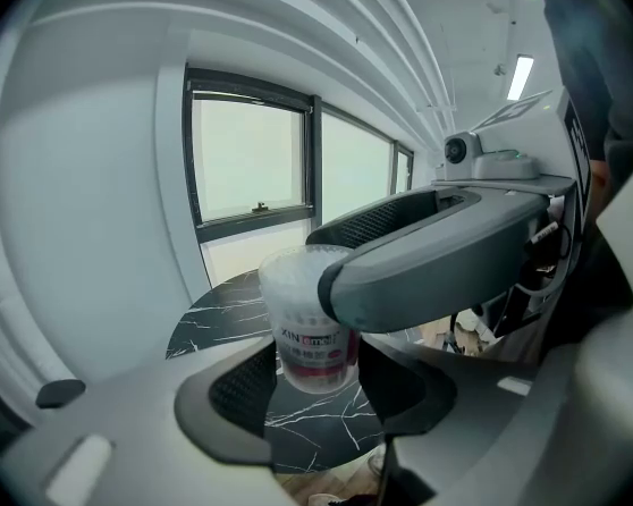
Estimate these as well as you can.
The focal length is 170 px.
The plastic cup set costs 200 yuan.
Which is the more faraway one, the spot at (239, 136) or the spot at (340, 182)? The spot at (340, 182) is the farther one.
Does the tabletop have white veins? Yes, it does
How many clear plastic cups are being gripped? One
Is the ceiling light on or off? On
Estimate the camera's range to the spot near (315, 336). Close to 7.0 centimetres.
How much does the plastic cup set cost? The plastic cup set costs 200 yuan.
